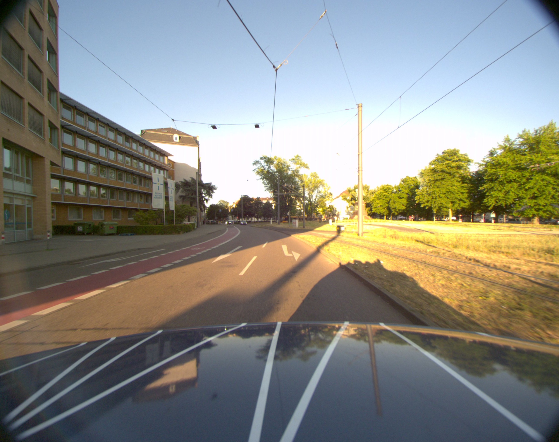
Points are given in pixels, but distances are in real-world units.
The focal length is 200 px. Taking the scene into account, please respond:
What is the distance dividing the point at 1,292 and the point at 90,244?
33.4ft

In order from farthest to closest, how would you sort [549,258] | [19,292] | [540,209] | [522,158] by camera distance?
1. [540,209]
2. [522,158]
3. [549,258]
4. [19,292]

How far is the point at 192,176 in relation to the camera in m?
50.0

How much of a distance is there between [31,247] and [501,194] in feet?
189

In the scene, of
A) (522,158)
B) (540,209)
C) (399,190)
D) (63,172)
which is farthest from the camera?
(399,190)

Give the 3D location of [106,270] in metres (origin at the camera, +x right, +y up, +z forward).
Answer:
(-6.56, -1.88, 7.50)

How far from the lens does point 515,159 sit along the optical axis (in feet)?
106

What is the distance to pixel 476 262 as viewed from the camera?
6932mm

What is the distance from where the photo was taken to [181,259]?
9181 millimetres

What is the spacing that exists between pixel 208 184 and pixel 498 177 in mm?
59754

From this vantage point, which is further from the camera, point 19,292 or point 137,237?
point 137,237

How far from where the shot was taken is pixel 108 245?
45.9 ft

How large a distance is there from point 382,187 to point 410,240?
7154cm

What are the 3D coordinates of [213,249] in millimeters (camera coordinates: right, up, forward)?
(-4221, -1785, 12618)

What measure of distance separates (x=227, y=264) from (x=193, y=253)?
13.6 feet

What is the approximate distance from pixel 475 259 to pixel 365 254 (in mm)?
3961

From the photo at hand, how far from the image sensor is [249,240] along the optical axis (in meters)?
16.5

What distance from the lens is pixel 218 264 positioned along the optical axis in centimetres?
795

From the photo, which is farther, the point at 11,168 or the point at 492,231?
the point at 492,231

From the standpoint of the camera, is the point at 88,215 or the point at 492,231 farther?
the point at 88,215

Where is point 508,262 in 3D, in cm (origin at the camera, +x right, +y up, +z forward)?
(828, -151, 717)

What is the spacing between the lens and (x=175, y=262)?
28.5 ft

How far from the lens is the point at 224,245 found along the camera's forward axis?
46.5ft
